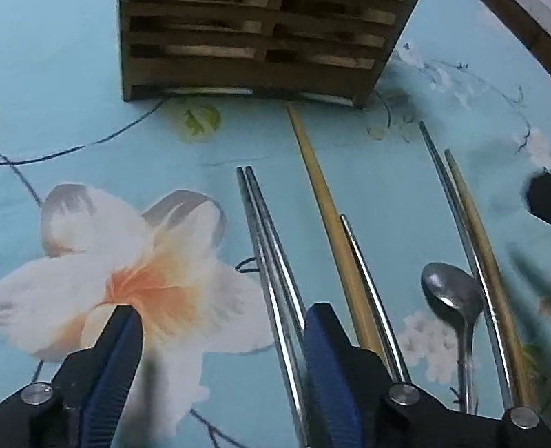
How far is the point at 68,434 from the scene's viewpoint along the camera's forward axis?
0.066 metres

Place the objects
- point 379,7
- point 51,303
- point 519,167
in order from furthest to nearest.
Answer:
point 519,167, point 379,7, point 51,303

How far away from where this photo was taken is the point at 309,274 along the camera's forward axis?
0.174 m

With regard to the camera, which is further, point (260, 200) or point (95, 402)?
point (260, 200)

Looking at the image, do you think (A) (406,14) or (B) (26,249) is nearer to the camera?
(B) (26,249)

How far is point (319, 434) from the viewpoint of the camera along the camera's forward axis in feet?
0.460

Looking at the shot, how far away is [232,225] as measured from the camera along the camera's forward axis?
0.580 ft

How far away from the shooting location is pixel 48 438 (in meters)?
0.065

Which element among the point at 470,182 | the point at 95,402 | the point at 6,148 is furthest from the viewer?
the point at 470,182

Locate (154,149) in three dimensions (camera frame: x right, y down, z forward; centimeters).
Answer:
(-5.5, -3.4, 18.7)

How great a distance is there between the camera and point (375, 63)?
218 mm

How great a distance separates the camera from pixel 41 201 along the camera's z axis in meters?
0.157

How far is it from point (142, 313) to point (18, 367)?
0.050 meters

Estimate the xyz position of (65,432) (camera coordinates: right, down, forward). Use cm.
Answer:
(-3.8, 4.1, 6.7)

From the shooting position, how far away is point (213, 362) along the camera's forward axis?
0.145 meters

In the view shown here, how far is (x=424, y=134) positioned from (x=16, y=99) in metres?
0.232

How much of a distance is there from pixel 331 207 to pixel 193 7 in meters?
0.109

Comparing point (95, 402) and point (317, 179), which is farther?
point (317, 179)

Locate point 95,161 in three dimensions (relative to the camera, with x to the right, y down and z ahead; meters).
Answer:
(-0.079, -0.027, 0.175)

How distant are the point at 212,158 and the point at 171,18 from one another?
67mm

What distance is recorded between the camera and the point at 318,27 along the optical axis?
0.190 meters

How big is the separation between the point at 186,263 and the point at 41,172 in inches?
3.01

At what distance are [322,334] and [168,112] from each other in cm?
14.1
